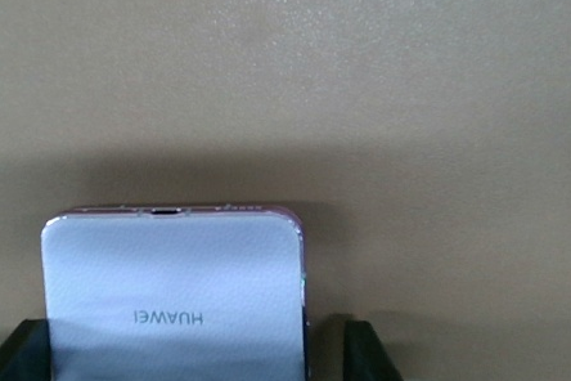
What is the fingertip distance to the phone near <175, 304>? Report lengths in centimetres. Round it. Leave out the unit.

4

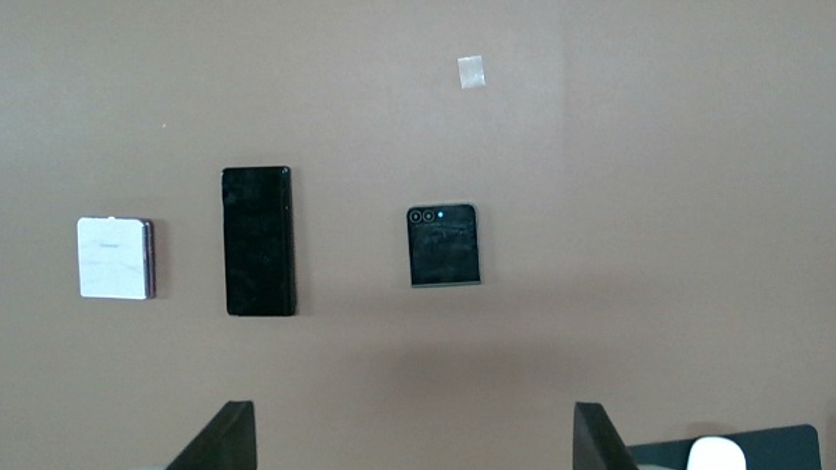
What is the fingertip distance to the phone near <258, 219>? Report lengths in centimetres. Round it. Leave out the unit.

44

